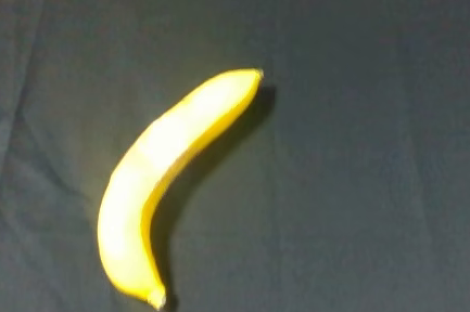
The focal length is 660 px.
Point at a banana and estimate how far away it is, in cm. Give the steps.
Location: (210, 109)
Edges: (117, 287), (206, 81)
Apparent span = sqrt((206 - 117)^2 + (287 - 81)^2) = 224 px
Actual span ≈ 15.8 cm
Distance = focal length * actual span / apparent span = 660 * 15.8 / 224 = 46.6 cm
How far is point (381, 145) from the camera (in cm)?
47.3
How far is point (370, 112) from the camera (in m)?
0.485
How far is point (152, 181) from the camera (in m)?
0.441
